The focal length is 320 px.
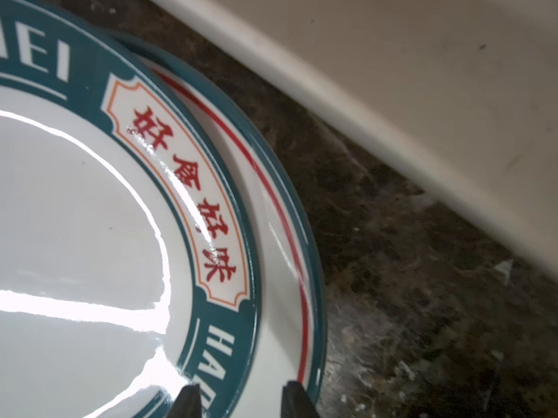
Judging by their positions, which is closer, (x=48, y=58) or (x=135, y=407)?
(x=48, y=58)

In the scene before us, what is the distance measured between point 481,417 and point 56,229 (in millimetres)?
179

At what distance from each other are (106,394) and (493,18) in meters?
0.191

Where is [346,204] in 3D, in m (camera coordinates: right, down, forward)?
(0.025, -0.001, 0.125)

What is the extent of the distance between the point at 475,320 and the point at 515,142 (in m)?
0.060

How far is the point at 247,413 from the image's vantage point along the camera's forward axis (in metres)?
0.123

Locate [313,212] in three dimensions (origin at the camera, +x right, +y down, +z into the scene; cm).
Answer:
(1.3, 0.2, 12.7)

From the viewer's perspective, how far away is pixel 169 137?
104mm

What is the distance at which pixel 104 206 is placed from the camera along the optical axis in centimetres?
11.5

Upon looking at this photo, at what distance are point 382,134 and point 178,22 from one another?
8.6 cm

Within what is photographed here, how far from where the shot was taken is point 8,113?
105 millimetres

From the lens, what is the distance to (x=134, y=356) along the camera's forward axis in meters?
0.125

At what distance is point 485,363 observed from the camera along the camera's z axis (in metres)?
0.128

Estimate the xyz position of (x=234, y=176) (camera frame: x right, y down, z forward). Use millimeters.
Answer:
(-15, -10, 107)

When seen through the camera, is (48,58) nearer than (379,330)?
Yes

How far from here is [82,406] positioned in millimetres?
125

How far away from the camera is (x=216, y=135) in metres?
0.104

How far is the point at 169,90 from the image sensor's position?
98mm

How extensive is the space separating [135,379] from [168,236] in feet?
0.200

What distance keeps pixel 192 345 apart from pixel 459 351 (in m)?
0.103
